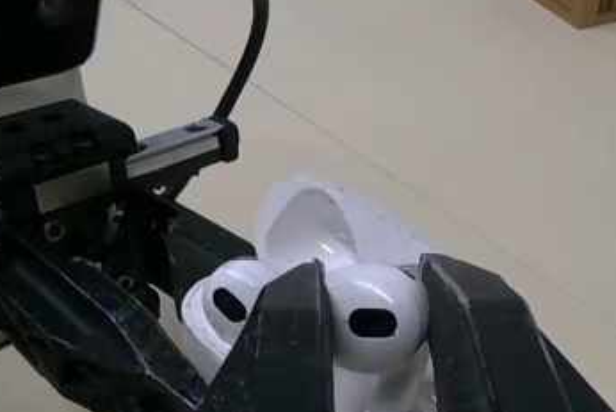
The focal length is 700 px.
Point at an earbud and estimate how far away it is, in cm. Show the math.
Position in the image: (234, 286)
Endpoints: (211, 324), (252, 259)
Apparent size = sqrt((252 - 211)^2 + (324 - 259)^2) = 77 px
Physical size: about 1.3 cm
Distance = focal length * physical size / apparent size = 700 * 1.3 / 77 = 11.8 cm
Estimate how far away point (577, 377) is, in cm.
7.1
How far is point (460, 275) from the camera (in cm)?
8.9
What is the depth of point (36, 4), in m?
0.15
